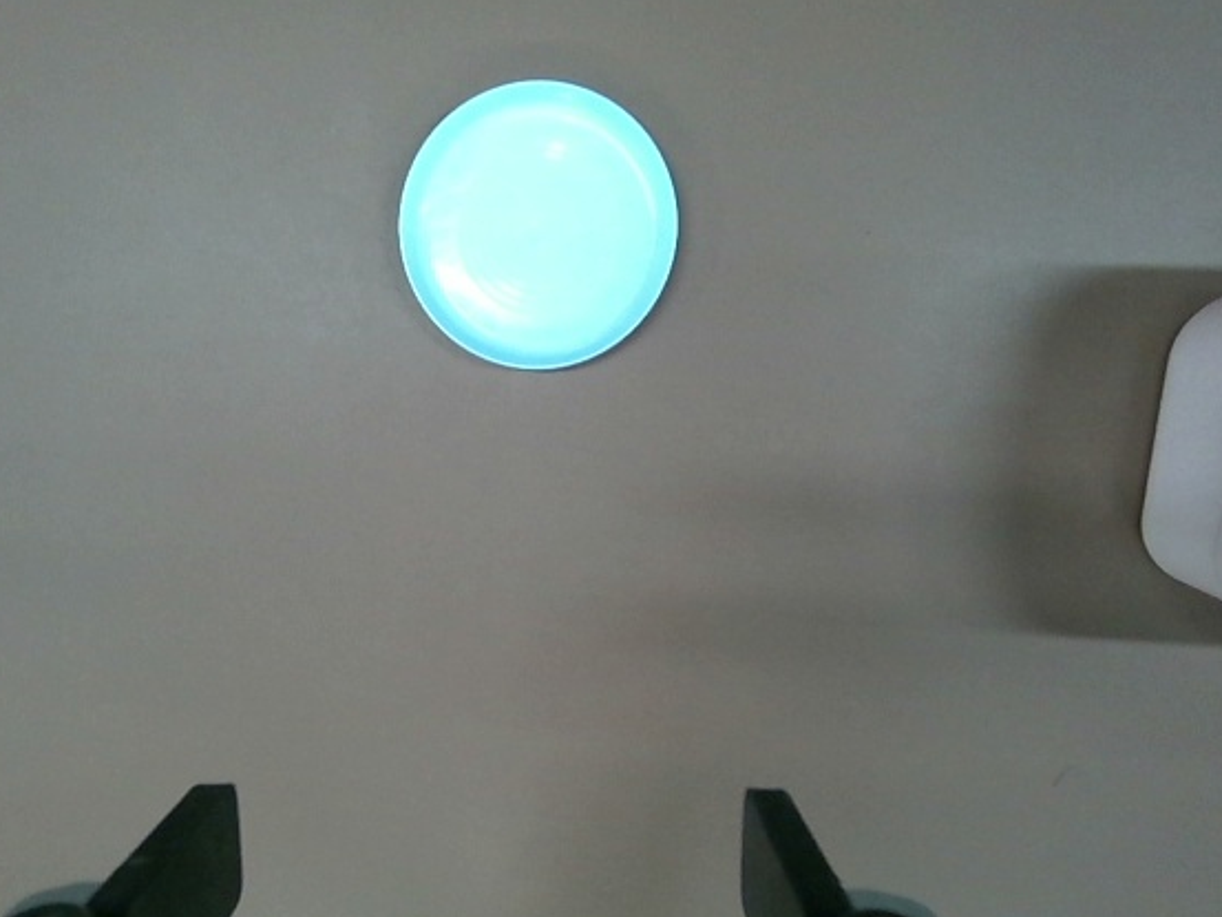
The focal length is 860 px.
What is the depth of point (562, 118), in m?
0.561
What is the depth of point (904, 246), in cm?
57.4
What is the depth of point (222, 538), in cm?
63.3
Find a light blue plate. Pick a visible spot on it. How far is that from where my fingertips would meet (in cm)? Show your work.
Where the fingertips would meet: at (490, 837), depth ≈ 16.4 cm
Light blue plate: at (540, 215), depth ≈ 57.6 cm
Ahead = object depth - fingertip depth = 57.6 - 16.4 = 41.2 cm
Right of the fingertips ≈ 0.8 cm
Down from the fingertips ≈ -26.3 cm
Total distance = sqrt(ahead^2 + right^2 + down^2) = sqrt(41.2^2 + 0.8^2 + (-26.3)^2) = 48.9 cm
